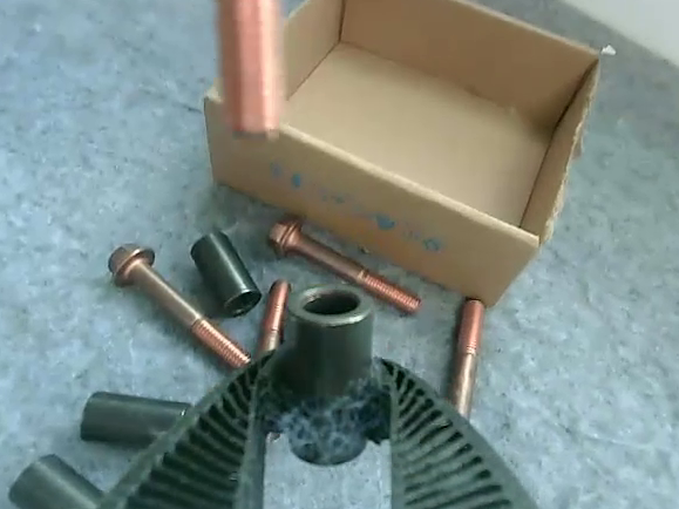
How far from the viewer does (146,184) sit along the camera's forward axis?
26.7 cm

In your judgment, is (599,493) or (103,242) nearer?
(599,493)

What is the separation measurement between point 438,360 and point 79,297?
0.156 meters

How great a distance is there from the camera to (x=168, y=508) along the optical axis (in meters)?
0.079

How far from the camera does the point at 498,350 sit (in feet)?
0.774

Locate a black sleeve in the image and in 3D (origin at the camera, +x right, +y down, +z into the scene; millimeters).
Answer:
(327, 332), at (-2, 15, 99)

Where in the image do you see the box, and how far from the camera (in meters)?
(439, 124), 0.315 meters

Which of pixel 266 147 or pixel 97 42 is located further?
pixel 97 42

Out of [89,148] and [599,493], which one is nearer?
[599,493]

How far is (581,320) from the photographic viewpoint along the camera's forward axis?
0.820ft

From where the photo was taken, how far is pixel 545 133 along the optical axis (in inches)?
12.70

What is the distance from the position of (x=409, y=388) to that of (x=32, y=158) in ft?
0.793

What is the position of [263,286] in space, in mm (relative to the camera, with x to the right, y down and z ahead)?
(-35, 15, 241)

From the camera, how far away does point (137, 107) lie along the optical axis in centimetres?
29.8

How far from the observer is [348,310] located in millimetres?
112

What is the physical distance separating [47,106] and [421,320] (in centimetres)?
22.7

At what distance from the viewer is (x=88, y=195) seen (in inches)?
10.21

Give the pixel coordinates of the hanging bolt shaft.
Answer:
[251,53]

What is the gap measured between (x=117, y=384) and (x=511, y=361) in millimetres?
165

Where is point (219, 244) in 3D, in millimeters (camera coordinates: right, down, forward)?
(-52, -4, 233)
